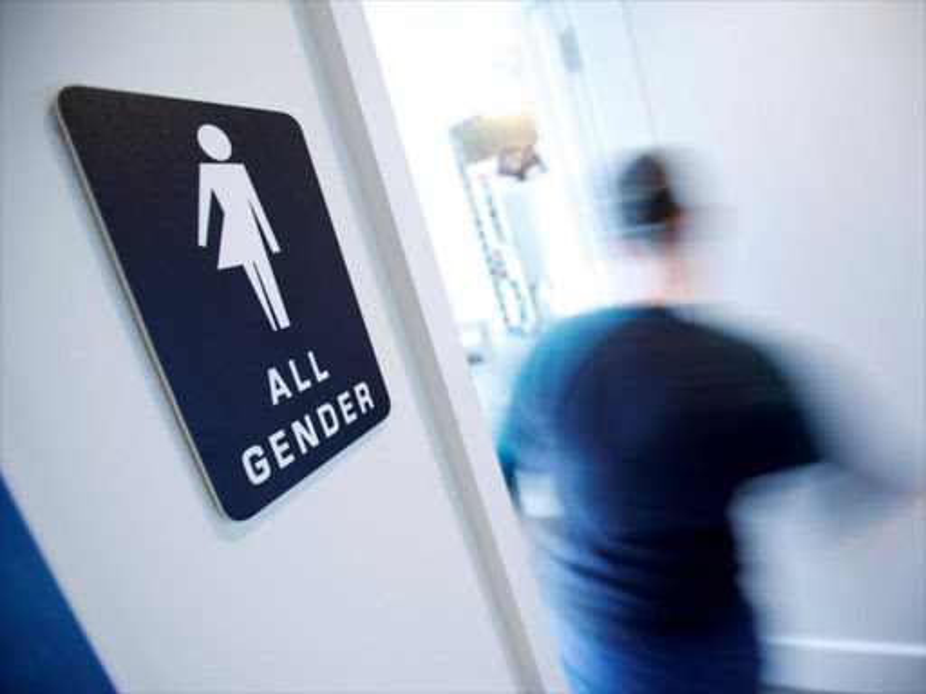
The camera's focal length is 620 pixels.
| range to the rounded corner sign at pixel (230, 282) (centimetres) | 33 |
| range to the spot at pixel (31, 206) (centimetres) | 27 |
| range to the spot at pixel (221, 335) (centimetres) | 32 |
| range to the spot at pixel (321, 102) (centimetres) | 42 |
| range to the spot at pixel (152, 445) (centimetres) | 30 |
